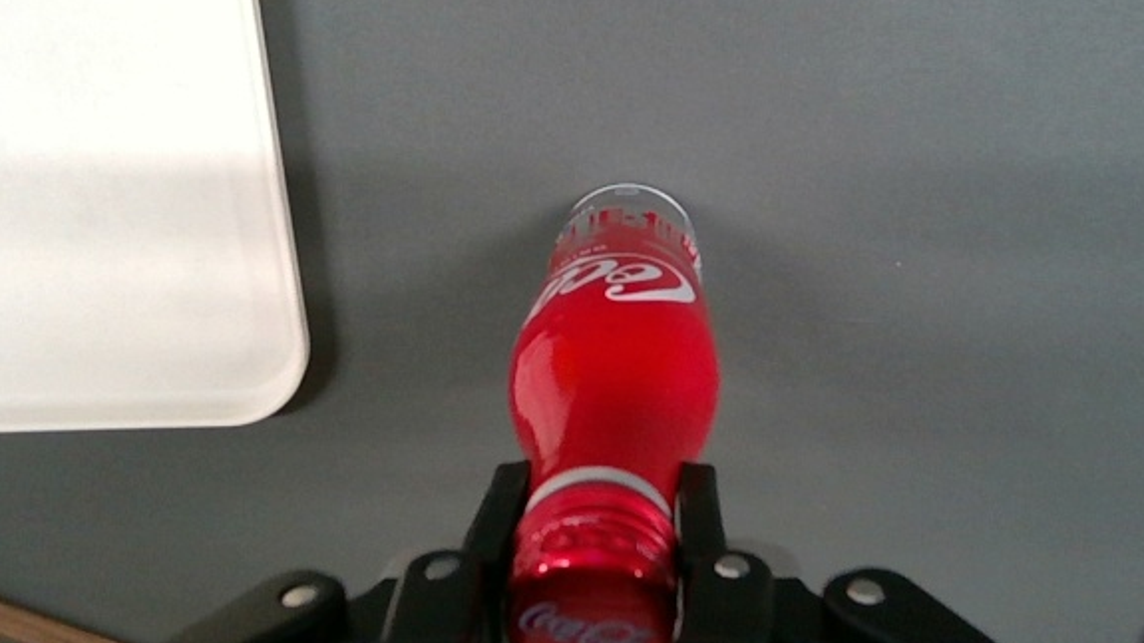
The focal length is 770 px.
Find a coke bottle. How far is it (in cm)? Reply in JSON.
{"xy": [611, 385], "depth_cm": 16.1}
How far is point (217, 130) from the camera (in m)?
0.264
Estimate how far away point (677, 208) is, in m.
0.270
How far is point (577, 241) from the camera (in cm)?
23.1
